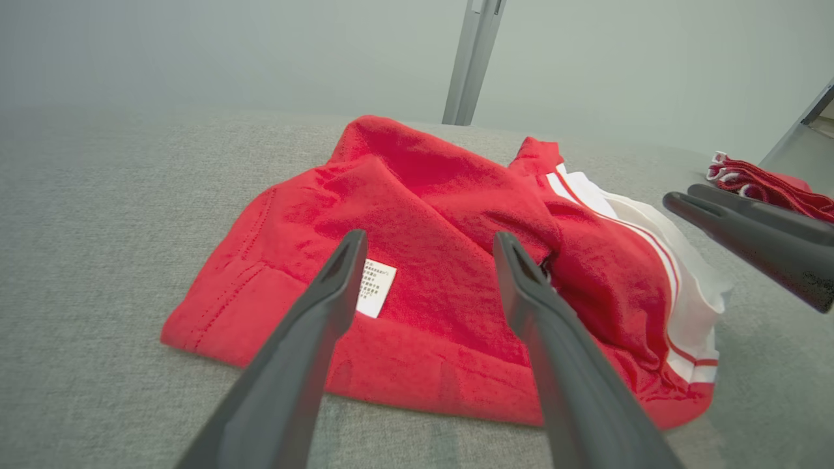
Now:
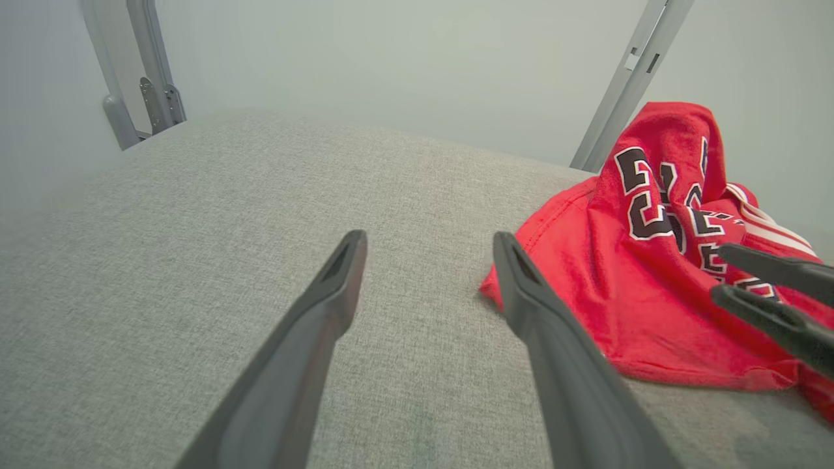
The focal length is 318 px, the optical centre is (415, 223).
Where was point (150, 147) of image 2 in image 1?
out of view
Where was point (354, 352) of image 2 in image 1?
[90, 423]
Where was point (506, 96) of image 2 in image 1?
[360, 52]
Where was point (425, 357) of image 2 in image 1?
[194, 401]
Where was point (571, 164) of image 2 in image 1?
[443, 117]
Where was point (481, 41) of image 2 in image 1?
out of view
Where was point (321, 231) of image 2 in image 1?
[63, 262]
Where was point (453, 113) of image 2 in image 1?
[308, 78]
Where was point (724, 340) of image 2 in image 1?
hidden
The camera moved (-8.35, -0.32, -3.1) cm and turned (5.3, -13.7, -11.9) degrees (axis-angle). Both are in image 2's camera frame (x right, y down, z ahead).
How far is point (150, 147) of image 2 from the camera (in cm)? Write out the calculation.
In image 1: out of view, so can't triangulate
Depth by eye: about 32.2 cm
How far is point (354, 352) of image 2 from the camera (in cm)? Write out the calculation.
In image 1: (90, 423)
Lens distortion: too large to triangulate
Depth by eye: about 17.5 cm
